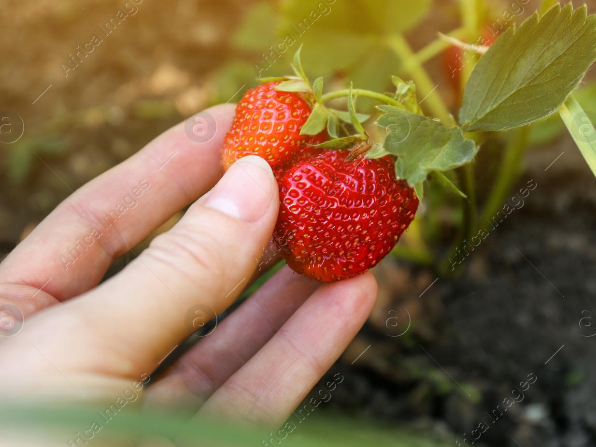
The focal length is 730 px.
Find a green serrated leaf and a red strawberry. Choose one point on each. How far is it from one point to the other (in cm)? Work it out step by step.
Green serrated leaf: pixel (530, 70), depth ≈ 16.4 cm
Red strawberry: pixel (342, 213), depth ≈ 17.2 cm
Difference across the image ≈ 5.3 cm
Depth difference = 17.2 − 16.4 = 0.8 cm
Total distance = √(difference across the image² + depth difference²) = √(5.3² + 0.8²) = 5.4 cm
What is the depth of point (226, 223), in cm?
16.3
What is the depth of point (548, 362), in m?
0.25
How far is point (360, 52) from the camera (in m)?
0.26
